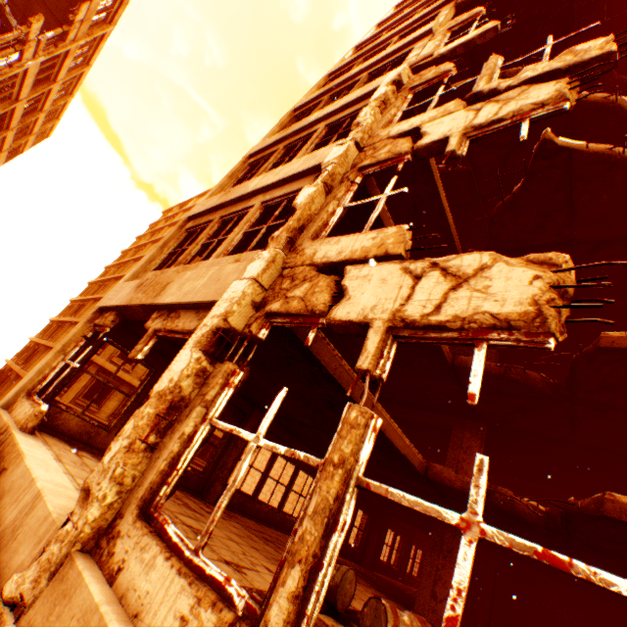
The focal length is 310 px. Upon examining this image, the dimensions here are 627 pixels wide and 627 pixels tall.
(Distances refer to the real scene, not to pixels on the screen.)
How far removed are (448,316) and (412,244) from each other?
8382mm

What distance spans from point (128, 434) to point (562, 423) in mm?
10582

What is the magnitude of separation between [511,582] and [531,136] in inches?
584

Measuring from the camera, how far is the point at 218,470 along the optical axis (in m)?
8.52

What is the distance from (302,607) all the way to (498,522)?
8.87 meters

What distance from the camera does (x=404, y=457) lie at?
6.69 m

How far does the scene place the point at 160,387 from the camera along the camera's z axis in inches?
113

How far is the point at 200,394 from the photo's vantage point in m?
2.83

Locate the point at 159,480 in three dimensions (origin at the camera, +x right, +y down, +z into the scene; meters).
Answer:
(-1.19, 1.29, 2.42)

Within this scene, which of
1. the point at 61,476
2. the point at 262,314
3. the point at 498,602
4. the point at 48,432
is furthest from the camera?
the point at 498,602

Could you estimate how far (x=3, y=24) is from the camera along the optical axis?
54.0 feet

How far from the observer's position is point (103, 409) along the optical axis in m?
20.6

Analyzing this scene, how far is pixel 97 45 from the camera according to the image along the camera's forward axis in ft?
71.2

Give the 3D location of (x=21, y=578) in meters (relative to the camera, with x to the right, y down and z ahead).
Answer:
(-2.04, 1.84, 2.18)

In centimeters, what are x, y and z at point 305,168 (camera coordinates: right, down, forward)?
(-14, -247, 536)

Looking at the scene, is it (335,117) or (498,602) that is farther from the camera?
(498,602)

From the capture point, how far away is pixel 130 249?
1630 inches

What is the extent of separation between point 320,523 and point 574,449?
37.5ft

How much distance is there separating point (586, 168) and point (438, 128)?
4.74 m

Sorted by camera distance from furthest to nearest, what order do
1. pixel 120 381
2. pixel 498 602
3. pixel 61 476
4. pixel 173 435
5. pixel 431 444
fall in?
pixel 120 381
pixel 431 444
pixel 498 602
pixel 61 476
pixel 173 435

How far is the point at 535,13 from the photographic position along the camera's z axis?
9070mm

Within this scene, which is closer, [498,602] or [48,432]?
[48,432]

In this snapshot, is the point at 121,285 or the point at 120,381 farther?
the point at 120,381
